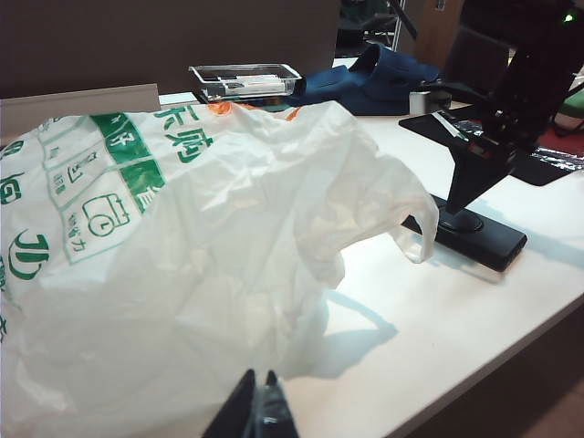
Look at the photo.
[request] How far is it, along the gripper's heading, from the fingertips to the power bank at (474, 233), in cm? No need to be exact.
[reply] 33 cm
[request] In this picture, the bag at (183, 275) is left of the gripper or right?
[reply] Left
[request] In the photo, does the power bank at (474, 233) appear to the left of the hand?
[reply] No
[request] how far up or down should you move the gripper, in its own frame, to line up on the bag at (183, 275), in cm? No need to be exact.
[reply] Down by 5 cm
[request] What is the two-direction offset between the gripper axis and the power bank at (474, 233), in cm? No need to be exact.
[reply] Right by 20 cm and down by 16 cm
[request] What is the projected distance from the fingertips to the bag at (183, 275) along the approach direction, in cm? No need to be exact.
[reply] 11 cm
